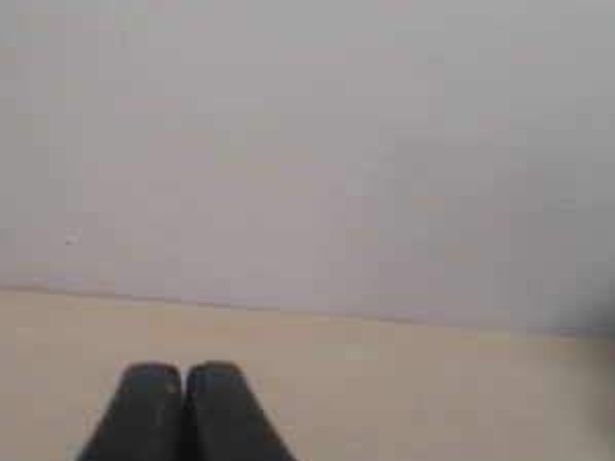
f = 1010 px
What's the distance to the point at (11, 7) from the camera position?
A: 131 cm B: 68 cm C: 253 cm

B

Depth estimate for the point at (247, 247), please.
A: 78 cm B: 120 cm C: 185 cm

A

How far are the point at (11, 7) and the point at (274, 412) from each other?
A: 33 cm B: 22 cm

A

